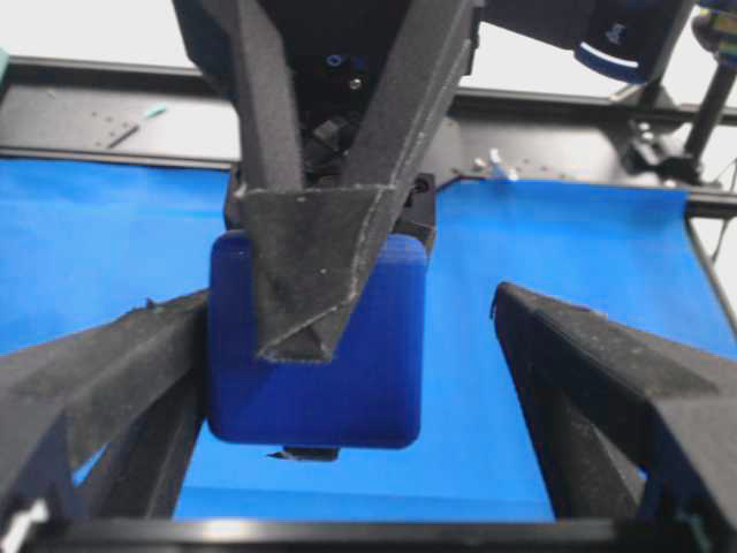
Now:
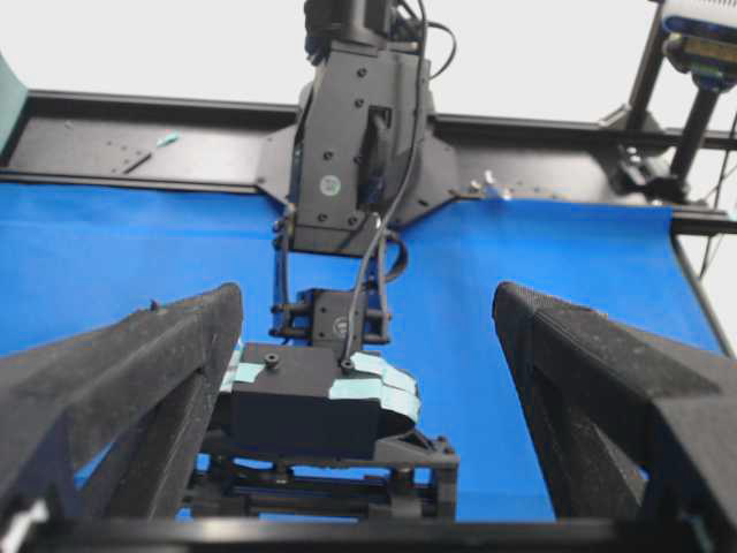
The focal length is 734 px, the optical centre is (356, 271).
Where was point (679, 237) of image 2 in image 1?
[693, 221]
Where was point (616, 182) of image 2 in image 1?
[628, 161]
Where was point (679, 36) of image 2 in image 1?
[708, 11]
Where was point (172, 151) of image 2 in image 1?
[160, 123]
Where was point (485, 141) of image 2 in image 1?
[490, 115]
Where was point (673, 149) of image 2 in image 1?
[687, 126]
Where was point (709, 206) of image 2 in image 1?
[725, 188]
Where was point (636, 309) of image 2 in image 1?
[647, 299]
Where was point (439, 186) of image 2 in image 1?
[441, 164]
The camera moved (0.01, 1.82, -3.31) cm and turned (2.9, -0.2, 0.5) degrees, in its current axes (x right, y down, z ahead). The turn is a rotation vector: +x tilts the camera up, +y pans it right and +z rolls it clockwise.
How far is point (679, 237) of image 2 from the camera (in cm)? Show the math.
In image 1: (693, 221)
Lens distortion: small
With the camera's turn undone = (693, 221) rotated by (-2.9, 0.2, -0.5) degrees = (695, 255)
Parallax in y = 255 − 237 = 18 px
Pixels from centre = 255 − 271 = -16 px
Depth = (focal length × move down − pixels from centre × move ahead) / parallax = (734 × 1.82 − (-16) × (-3.31)) / 18 = (1335.88 − 52.96) / 18 = 1282.92 / 18 = 71.3 cm
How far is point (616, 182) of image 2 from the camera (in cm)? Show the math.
In image 1: (628, 161)
Lens distortion: small
With the camera's turn undone = (628, 161) rotated by (-2.9, 0.2, -0.5) degrees = (628, 196)
Parallax in y = 196 − 182 = 14 px
Pixels from centre = 196 − 271 = -75 px
Depth = (focal length × move down − pixels from centre × move ahead) / parallax = (734 × 1.82 − (-75) × (-3.31)) / 14 = (1335.88 − 248.25) / 14 = 1087.63 / 14 = 77.7 cm
